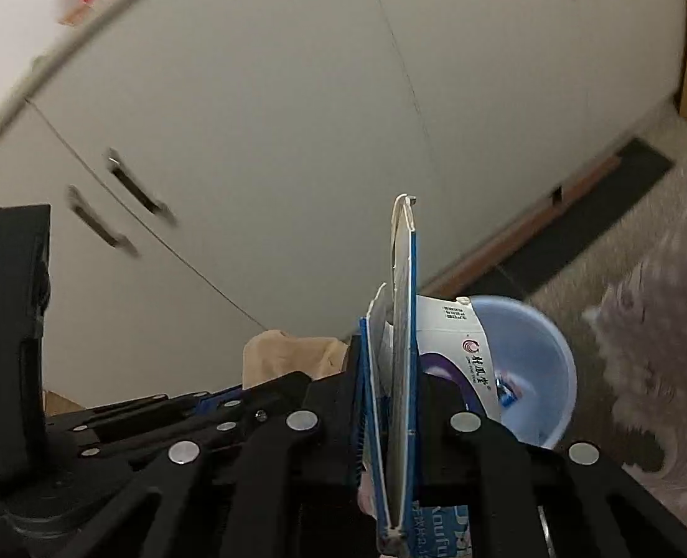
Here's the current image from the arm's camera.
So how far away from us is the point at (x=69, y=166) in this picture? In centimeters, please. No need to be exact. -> Close to 34 centimeters.
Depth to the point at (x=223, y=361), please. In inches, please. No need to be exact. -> The depth is 26 inches.
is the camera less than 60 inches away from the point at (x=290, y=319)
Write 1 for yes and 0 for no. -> 1
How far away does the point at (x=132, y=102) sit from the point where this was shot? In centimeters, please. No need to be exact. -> Close to 33 centimeters.
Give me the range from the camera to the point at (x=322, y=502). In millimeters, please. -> Depth: 69 millimeters.
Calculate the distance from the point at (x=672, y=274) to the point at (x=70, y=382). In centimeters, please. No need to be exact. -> 81 centimeters or so.
